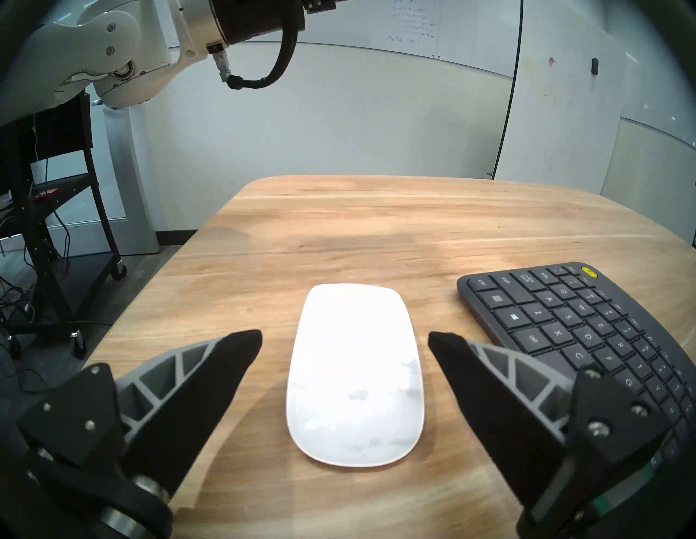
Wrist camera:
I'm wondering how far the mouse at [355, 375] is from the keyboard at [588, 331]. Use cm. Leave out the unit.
14
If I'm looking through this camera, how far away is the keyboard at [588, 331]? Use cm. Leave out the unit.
13
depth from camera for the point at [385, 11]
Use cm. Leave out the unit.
131
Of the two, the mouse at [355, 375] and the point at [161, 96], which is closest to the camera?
mouse at [355, 375]
